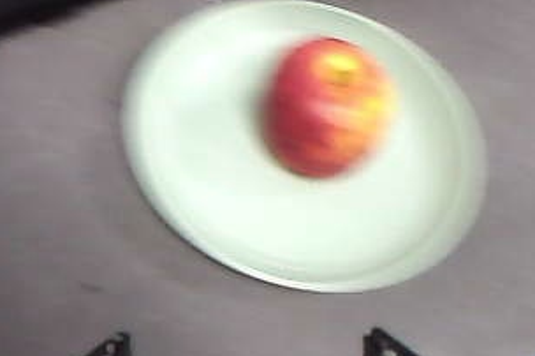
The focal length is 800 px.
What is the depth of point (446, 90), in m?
0.493
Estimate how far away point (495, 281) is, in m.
0.455
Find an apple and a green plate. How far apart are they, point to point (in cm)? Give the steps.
Apple: pixel (331, 99), depth ≈ 43.2 cm
Green plate: pixel (363, 229), depth ≈ 45.6 cm
Difference in the image plane ≈ 7.5 cm
Depth difference = 45.6 - 43.2 = 2.4 cm
Straight-line distance = √(difference in the image plane² + depth difference²) = √(7.5² + 2.4²) = 7.9 cm
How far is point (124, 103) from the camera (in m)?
0.492
